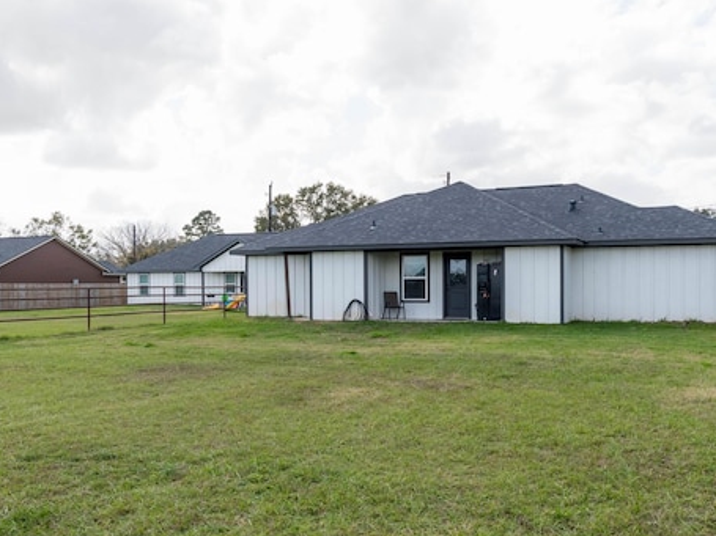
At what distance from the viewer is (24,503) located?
11.5 feet

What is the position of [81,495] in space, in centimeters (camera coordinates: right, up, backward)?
(-178, -146, -365)

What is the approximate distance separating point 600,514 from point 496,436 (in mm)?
1617

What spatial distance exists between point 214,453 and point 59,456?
1203mm

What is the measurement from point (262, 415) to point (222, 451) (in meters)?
1.21

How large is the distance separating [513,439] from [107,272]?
4203 centimetres

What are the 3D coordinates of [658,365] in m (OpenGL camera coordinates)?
(4.46, -1.45, -8.93)

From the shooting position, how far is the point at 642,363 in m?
9.07

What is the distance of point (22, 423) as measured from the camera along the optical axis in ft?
17.6

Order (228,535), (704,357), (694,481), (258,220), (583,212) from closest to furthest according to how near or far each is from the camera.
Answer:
(228,535) < (694,481) < (704,357) < (583,212) < (258,220)

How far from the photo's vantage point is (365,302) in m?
16.9

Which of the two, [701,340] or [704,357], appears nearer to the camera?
[704,357]

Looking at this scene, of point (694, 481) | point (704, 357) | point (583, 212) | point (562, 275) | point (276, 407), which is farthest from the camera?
point (583, 212)

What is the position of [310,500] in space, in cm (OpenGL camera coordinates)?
(-30, -143, -359)

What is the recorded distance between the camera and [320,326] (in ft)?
51.3

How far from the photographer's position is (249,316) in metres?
19.0

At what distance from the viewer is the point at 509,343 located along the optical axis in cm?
1161

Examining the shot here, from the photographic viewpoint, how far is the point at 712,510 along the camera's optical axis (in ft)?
11.7

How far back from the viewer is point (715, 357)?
9.84 m

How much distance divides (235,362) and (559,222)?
1218 centimetres

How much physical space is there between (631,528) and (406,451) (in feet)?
5.66
